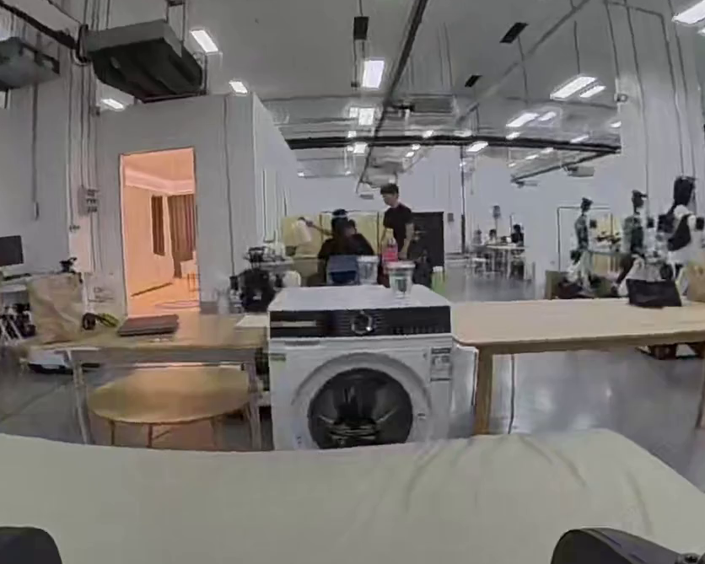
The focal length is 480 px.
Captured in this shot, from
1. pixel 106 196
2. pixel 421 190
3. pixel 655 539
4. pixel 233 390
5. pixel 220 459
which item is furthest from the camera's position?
pixel 421 190

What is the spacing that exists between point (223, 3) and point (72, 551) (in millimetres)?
8175

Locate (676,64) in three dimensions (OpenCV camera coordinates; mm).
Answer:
(4511, -3003, 5255)

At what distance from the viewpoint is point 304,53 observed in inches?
340.38

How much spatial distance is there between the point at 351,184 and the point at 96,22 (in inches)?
194.35

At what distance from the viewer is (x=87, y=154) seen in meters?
5.773

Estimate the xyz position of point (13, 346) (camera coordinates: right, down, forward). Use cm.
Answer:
(-322.1, 58.6, 378.4)

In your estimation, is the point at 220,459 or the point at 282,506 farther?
the point at 220,459

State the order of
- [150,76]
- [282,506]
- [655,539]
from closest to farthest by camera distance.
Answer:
1. [655,539]
2. [282,506]
3. [150,76]

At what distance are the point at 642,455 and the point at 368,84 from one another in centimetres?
723.2

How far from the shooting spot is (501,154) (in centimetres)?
788.6

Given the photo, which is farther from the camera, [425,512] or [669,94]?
[669,94]

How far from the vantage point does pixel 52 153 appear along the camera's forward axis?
17.506ft

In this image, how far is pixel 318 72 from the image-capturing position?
28.872ft

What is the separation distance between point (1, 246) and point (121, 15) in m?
4.244

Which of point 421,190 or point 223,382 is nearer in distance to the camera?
point 223,382

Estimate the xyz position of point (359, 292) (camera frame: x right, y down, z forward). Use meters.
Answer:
(0.027, 0.037, 1.757)

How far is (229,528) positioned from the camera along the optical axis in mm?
748

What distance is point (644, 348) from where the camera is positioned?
385.9 centimetres

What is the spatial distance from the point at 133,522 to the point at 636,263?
540.4cm

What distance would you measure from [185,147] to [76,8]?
2.481m

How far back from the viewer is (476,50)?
8542 millimetres

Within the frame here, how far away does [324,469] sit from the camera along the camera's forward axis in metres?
0.991
